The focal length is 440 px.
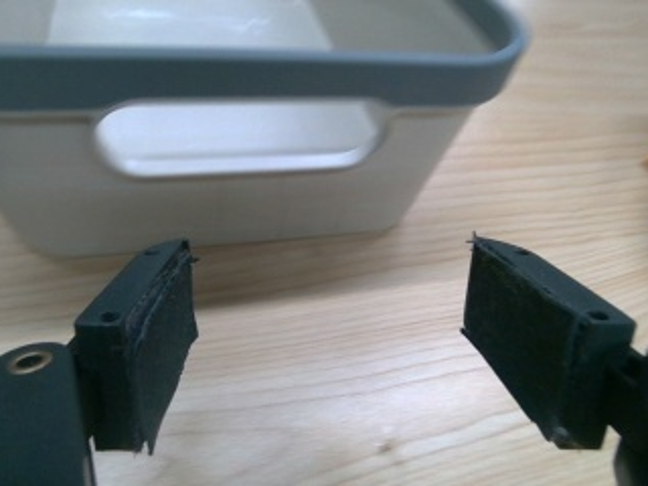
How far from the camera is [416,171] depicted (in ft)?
0.565

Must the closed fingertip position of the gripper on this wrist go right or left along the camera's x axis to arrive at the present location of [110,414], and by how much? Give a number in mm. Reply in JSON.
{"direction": "left", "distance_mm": 33}

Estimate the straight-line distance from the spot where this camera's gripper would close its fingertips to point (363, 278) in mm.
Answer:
73

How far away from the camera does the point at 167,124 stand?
0.219 meters

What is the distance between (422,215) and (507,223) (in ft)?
0.143

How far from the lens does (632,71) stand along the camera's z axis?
1.186 feet

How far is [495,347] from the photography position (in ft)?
0.312

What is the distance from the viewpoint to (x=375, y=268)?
0.621 feet

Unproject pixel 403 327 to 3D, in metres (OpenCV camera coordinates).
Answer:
(0.031, 0.033, 0.175)

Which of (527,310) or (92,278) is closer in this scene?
(527,310)

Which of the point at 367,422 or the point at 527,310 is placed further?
the point at 367,422

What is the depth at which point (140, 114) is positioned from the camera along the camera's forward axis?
22.0 centimetres

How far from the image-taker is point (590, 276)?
0.213m

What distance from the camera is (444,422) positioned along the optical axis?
15.5 centimetres

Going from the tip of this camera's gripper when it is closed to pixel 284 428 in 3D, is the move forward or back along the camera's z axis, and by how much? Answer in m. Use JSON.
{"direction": "forward", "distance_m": 0.028}

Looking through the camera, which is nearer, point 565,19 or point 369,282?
point 369,282

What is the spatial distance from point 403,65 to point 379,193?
0.199ft

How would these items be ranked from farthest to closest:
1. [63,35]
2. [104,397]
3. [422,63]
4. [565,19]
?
[565,19]
[63,35]
[422,63]
[104,397]

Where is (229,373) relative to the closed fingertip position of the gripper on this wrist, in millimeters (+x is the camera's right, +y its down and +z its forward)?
(-32, 37, 34)

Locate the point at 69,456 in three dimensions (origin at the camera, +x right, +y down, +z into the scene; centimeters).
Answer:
(-2.8, 2.3, 4.6)

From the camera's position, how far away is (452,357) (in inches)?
6.72

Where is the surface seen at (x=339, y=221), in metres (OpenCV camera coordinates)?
(0.006, -0.009, 0.186)

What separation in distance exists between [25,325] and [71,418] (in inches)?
4.65

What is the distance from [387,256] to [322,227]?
3.2 cm

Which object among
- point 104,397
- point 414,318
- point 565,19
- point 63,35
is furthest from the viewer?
point 565,19

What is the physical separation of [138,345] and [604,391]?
0.246 ft
